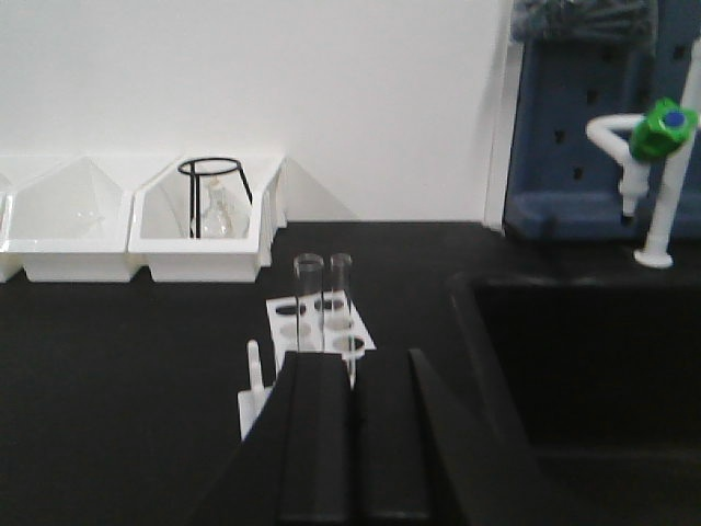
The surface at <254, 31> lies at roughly 750 millimetres from the camera.
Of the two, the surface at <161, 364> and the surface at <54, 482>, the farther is the surface at <161, 364>.
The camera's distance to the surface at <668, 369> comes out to 690 millimetres.
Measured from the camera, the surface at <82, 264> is 665 millimetres away.
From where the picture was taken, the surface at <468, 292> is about 640 millimetres away.
